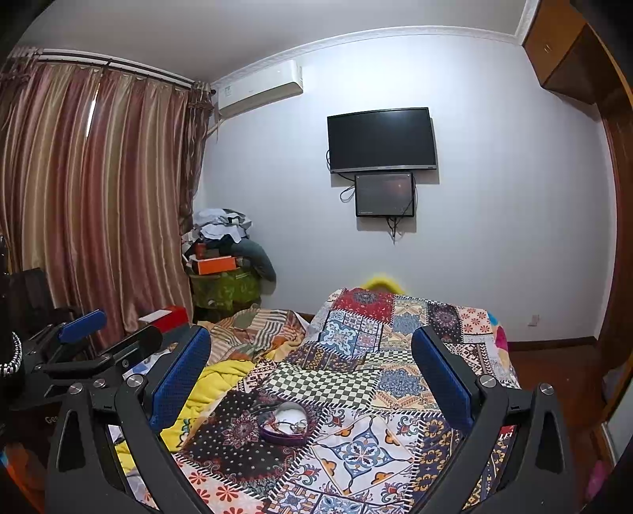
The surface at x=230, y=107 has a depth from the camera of 185.8 cm.
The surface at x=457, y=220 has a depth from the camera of 136.8 cm.
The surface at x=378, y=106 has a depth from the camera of 143.0 cm.
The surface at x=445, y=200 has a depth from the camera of 137.9 cm.
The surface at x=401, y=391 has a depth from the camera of 47.3 cm.
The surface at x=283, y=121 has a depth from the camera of 175.7 cm.
